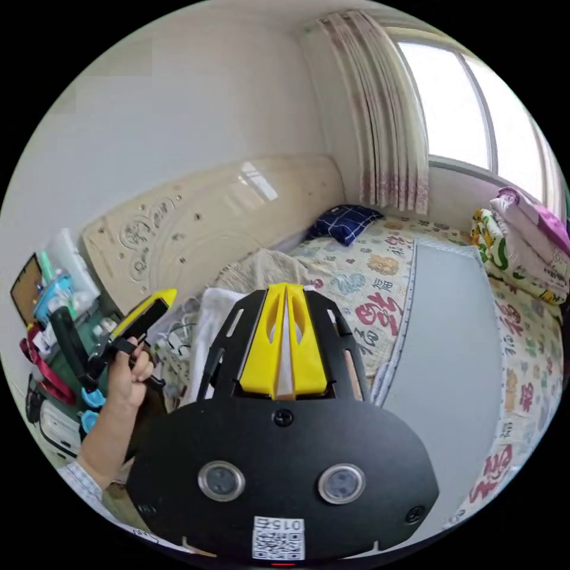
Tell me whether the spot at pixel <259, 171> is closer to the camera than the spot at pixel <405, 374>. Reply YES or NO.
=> NO.
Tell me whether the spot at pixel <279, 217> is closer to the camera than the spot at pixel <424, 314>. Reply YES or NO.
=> NO.
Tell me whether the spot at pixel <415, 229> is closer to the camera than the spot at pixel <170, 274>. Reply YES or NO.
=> NO.
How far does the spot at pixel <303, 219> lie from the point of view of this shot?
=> 1238 mm.
